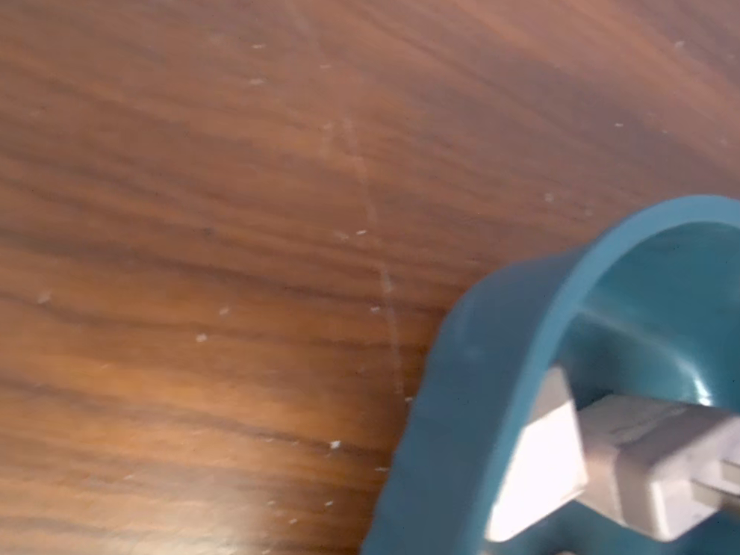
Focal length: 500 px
[request] need distance the surface at (210, 57) to the surface at (464, 128)
[reply] 83 millimeters
[request] What's the z-distance of the surface at (294, 523) from the camera?
[reply] 154 millimeters
[request] I need to know which of the surface at (410, 347) and the surface at (183, 10) is farther from the camera.
[reply] the surface at (410, 347)
